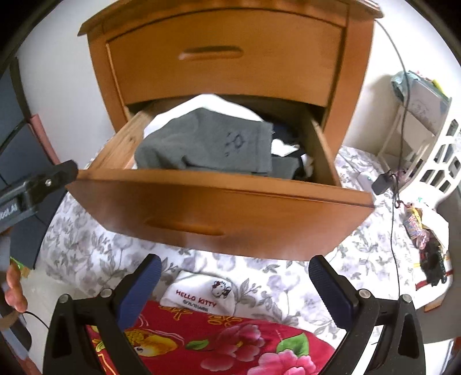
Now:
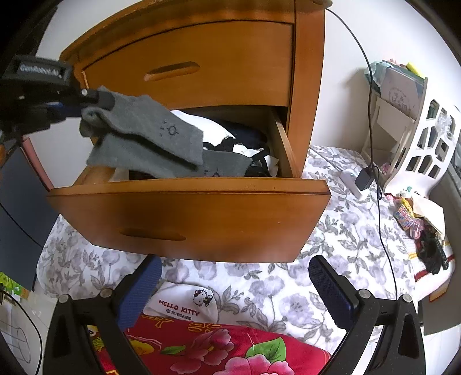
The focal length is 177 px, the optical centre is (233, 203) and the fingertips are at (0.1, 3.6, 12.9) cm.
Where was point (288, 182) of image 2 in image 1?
[335, 190]
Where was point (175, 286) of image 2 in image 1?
[192, 276]
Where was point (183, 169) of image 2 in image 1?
[223, 160]
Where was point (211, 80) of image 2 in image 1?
[254, 69]
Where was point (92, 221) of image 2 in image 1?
[112, 208]
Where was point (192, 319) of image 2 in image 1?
[209, 310]
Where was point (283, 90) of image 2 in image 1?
[325, 91]
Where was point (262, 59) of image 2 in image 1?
[309, 57]
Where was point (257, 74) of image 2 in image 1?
[301, 71]
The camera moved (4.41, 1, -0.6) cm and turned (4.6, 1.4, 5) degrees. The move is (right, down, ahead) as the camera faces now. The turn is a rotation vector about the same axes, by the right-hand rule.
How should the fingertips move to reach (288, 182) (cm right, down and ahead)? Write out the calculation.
Match in image 1: (335, 190)
Lens distortion: too large to triangulate
Estimated depth ≈ 13.9 cm
Right of the camera ≈ 4.5 cm
Down from the camera ≈ -1.7 cm
Offset = (right, down, depth) - fingertips = (4.5, -1.7, 13.9) - (0.1, 3.6, 12.9) = (4.4, -5.3, 1.0) cm
Would closing now pinch that exact spot? no
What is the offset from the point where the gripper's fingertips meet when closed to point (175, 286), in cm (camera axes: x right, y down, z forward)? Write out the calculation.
Match in image 1: (192, 276)
Lens distortion: too large to triangulate
Estimated depth ≈ 31.9 cm
Right of the camera ≈ -11.9 cm
Down from the camera ≈ 17.0 cm
Offset = (right, down, depth) - fingertips = (-11.9, 17.0, 31.9) - (0.1, 3.6, 12.9) = (-12.0, 13.4, 19.0) cm
Would closing now pinch that exact spot? no
